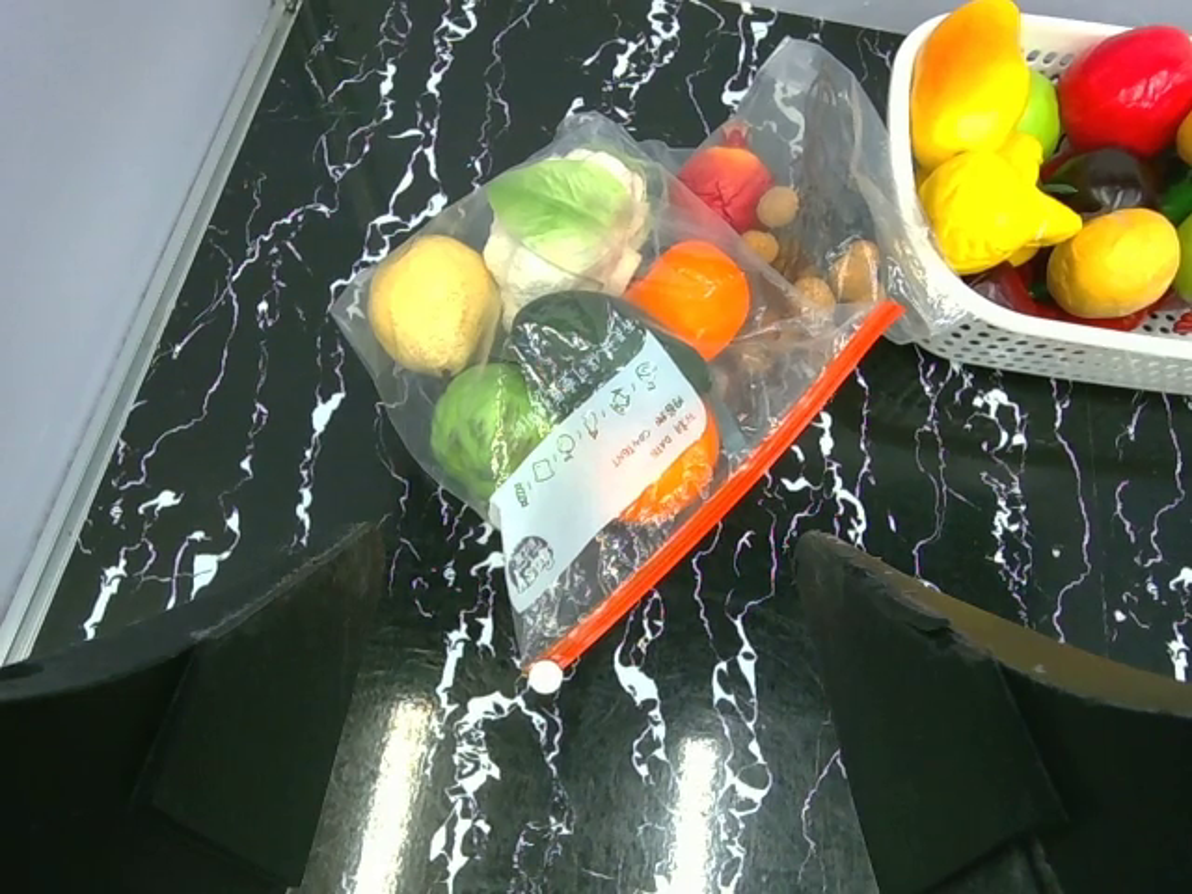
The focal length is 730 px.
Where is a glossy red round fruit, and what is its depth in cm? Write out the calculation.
Pixel: (725, 181)
Edge pixels: (710, 206), (757, 159)
Size in the image = sqrt((757 - 710)**2 + (206 - 159)**2) = 66 px
Actual size ~ 4.0 cm
Depth = focal length * actual size / size in the image = 730 * 4.0 / 66 = 44.2 cm
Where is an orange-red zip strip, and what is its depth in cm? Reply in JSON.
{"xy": [740, 479], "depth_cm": 36.6}
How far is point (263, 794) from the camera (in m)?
0.097
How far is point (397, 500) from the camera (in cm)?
41.7
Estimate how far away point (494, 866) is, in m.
0.358
